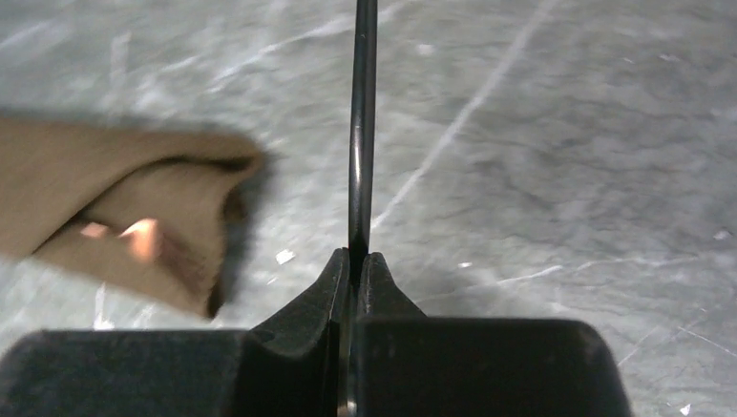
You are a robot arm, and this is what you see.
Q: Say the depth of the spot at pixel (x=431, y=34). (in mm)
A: Depth: 192 mm.
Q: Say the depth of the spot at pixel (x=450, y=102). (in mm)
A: Depth: 197 mm.
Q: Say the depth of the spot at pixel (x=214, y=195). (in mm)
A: Depth: 198 mm.
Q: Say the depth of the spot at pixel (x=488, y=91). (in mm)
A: Depth: 192 mm.
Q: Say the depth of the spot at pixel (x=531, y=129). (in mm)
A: Depth: 192 mm.
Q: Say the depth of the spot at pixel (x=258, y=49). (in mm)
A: Depth: 211 mm.
